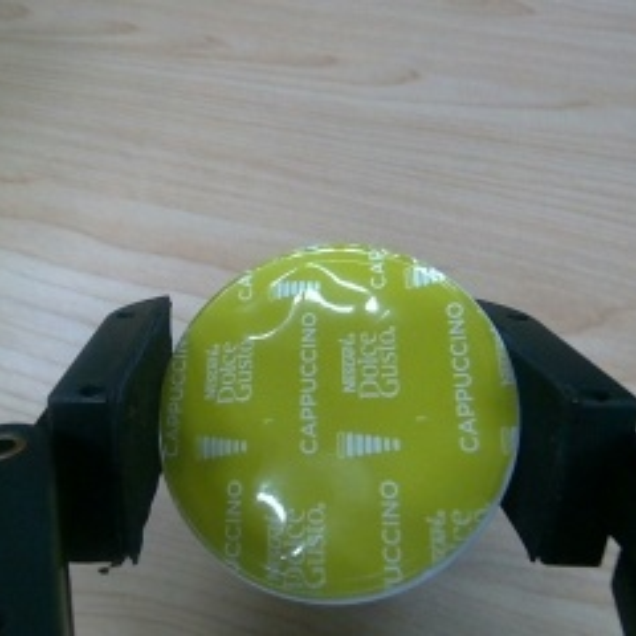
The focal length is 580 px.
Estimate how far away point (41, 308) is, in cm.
16.3
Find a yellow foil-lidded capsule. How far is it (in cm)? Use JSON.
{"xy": [340, 414], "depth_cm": 7.8}
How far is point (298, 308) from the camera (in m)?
0.083
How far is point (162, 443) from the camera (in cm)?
8.6
